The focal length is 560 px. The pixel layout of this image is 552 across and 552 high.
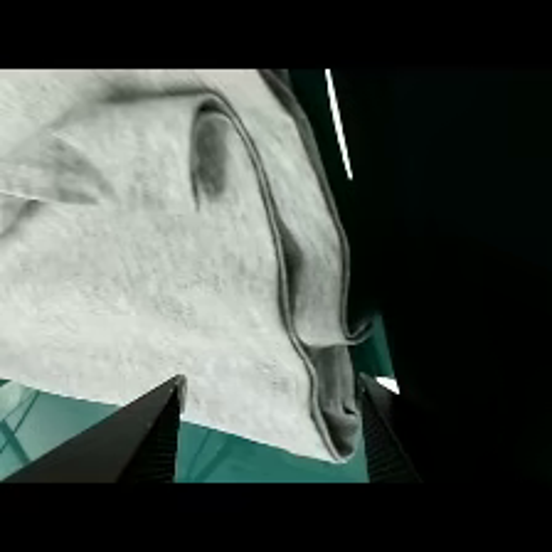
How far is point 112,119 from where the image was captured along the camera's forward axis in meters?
0.173

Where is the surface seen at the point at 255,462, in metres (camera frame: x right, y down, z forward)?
(0.007, 0.068, 0.248)

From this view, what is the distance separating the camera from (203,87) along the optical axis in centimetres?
15.3

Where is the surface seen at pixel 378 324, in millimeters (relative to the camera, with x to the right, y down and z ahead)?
(42, 5, 172)

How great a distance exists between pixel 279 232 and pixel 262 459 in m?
0.117

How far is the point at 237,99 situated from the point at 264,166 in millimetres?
19

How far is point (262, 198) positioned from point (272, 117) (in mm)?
24

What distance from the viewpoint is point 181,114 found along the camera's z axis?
0.159 metres

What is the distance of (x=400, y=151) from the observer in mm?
138

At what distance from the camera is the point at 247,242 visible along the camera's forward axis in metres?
0.174

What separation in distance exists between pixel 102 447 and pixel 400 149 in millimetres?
98

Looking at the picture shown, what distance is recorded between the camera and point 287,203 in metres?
0.160

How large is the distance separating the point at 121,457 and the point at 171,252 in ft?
0.293

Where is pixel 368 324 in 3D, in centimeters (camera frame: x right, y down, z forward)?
(3.9, 0.5, 17.3)

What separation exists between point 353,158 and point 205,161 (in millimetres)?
44

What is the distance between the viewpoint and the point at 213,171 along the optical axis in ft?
0.543

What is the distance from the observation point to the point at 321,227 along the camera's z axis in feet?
0.521

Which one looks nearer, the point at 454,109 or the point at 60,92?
the point at 454,109

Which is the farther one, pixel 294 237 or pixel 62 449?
pixel 294 237

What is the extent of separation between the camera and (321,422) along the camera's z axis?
19.4cm
